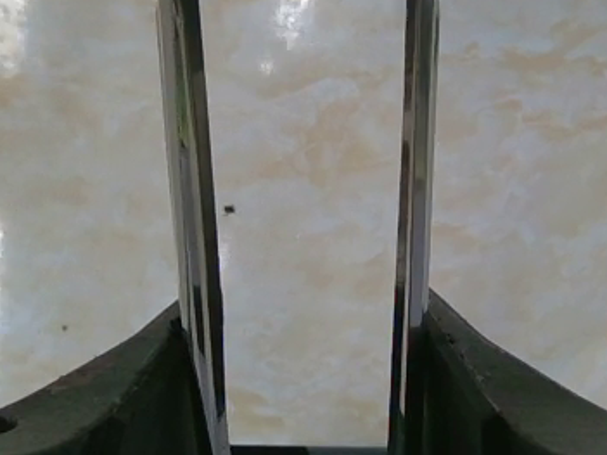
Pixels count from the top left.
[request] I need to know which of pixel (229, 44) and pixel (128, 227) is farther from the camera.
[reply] pixel (128, 227)
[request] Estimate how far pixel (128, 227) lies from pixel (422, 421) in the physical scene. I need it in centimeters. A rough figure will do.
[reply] about 21 cm
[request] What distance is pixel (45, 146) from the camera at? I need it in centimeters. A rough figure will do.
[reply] about 26 cm
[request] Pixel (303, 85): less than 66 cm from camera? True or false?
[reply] true
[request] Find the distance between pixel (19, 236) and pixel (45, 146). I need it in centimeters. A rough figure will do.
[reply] about 5 cm
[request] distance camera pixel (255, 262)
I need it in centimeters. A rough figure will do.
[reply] about 32 cm
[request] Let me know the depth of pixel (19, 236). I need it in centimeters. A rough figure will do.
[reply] about 29 cm
